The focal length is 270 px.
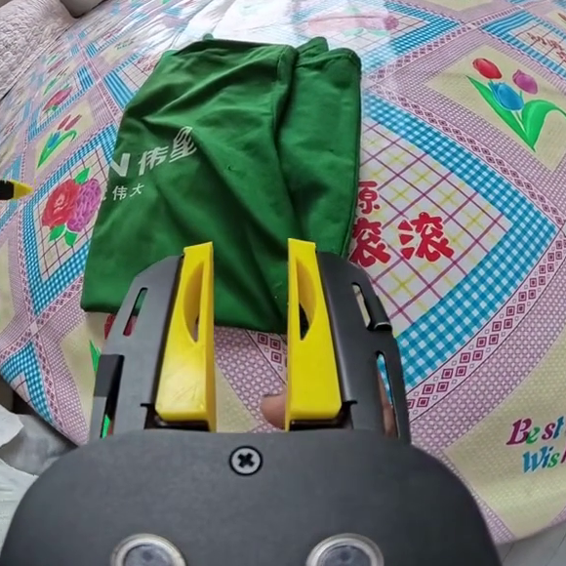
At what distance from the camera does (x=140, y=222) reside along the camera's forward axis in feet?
0.838

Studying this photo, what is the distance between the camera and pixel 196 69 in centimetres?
31.8

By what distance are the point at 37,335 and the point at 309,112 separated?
46.1 cm

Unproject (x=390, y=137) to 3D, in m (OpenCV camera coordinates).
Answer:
(0.116, -0.147, 0.248)

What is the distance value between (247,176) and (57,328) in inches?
12.17

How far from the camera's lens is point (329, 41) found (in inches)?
12.31

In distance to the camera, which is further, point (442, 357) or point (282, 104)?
point (282, 104)

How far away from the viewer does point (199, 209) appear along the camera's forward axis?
248 mm

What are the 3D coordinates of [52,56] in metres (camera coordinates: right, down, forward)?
(-1.221, -1.190, 0.784)

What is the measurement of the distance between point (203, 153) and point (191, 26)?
20.04 inches

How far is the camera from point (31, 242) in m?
0.334

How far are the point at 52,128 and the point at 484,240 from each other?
0.847m

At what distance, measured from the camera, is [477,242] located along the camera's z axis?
20.5cm

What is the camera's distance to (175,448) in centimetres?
4.8

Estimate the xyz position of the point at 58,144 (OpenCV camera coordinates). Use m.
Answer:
(-0.475, -0.283, 0.404)

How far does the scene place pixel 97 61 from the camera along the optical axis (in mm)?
514

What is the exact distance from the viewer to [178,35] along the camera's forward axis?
16.95 inches

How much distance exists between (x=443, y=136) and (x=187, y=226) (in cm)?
28.1

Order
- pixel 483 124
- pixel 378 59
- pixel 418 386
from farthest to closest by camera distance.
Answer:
pixel 378 59
pixel 483 124
pixel 418 386

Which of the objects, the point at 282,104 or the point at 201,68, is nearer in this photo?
the point at 282,104

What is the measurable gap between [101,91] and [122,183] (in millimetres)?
398

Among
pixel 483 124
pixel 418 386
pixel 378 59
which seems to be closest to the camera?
pixel 418 386

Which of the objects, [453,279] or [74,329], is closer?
[453,279]
